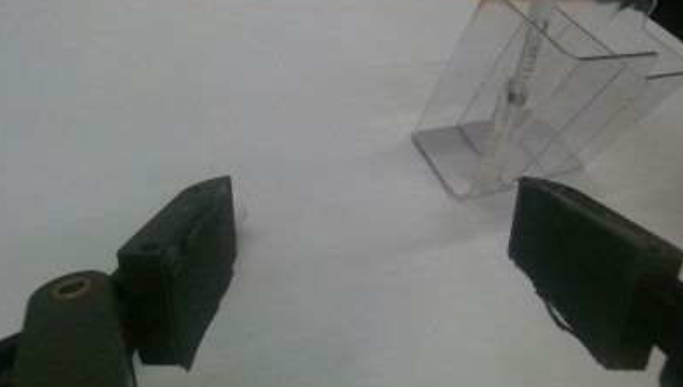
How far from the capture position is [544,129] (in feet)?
0.631

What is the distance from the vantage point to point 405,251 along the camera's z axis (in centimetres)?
20.0

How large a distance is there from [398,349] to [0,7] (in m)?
0.317

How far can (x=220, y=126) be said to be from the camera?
8.73 inches

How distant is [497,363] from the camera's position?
0.573ft

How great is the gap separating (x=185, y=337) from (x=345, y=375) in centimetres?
10.5

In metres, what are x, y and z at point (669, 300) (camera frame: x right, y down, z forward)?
(0.056, 0.018, 0.065)

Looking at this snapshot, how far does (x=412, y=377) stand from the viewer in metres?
0.162

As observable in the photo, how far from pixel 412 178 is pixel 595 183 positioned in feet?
0.473

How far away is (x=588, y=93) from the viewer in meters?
0.176

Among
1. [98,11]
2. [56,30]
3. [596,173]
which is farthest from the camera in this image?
[596,173]

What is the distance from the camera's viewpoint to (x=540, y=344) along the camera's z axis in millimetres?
186

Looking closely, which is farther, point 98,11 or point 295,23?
point 295,23

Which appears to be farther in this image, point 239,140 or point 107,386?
point 239,140

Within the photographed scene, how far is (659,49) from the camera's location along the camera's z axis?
22.4cm

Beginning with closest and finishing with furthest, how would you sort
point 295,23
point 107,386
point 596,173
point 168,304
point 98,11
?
point 107,386 → point 168,304 → point 98,11 → point 596,173 → point 295,23

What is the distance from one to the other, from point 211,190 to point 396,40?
288mm

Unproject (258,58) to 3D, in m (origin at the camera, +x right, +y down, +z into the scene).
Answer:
(-0.059, -0.097, 0.270)

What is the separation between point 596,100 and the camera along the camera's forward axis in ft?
0.609

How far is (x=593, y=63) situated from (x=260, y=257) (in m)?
0.166

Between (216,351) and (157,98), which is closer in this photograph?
(216,351)

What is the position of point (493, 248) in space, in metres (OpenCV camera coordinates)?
(0.086, 0.031, 0.215)

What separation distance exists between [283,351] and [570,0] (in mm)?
236
